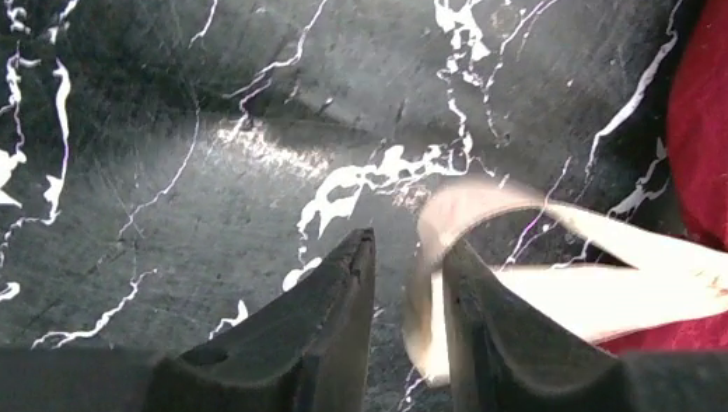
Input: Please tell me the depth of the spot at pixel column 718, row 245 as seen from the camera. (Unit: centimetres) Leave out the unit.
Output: 21.8
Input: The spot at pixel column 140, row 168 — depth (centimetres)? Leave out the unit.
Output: 16.9
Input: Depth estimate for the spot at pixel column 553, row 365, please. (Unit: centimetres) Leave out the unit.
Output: 7.1
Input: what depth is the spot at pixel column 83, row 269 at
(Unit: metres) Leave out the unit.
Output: 0.177
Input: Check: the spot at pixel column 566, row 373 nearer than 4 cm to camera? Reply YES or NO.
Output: NO
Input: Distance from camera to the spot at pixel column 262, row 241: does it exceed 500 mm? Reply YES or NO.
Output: NO
